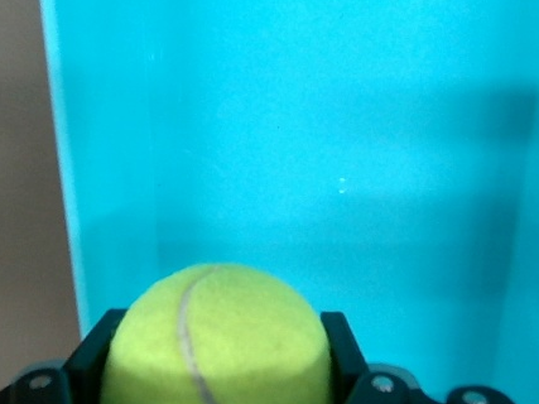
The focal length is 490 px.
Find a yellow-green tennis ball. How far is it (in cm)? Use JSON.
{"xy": [216, 371], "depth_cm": 11.0}
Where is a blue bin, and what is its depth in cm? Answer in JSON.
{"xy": [362, 77], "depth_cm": 29.2}
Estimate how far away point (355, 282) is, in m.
0.328
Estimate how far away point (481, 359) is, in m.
0.339
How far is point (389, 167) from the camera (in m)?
0.307
